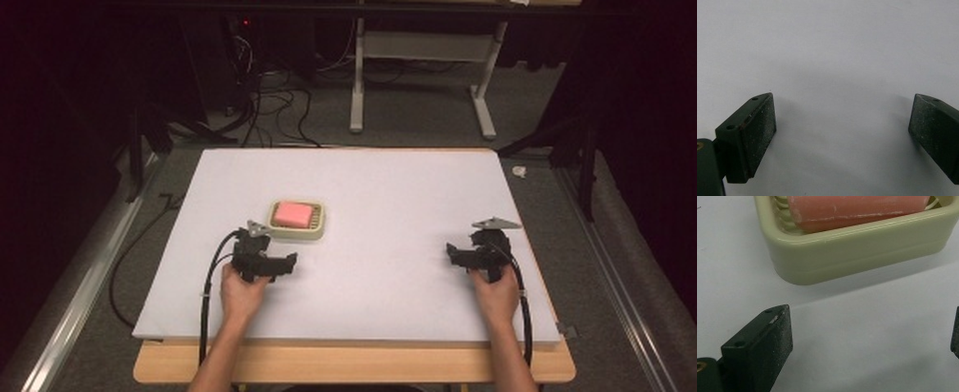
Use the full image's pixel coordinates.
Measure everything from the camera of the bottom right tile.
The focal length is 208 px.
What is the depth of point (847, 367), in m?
0.108
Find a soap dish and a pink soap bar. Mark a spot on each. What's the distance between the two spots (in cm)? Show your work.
Soap dish: pixel (864, 248), depth ≈ 11.6 cm
Pink soap bar: pixel (854, 206), depth ≈ 10.7 cm
Offset in the image plane ≈ 2.1 cm
Depth offset = 11.6 - 10.7 = 0.9 cm
Distance = sqrt(offset in the image plane^2 + depth offset^2) = sqrt(2.1^2 + 0.9^2) = 2.3 cm
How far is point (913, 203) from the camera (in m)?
0.112
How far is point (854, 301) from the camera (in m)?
0.125
